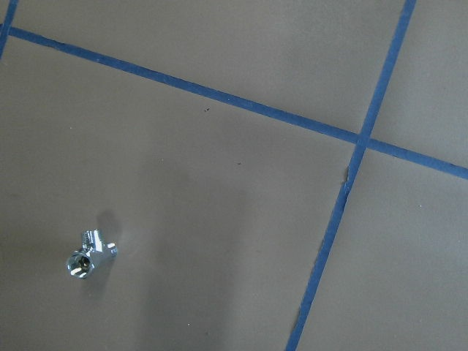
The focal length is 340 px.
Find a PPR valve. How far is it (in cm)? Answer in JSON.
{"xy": [95, 252], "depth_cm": 31.6}
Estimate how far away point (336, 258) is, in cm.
33.9
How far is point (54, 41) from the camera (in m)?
0.364
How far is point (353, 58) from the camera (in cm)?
33.7
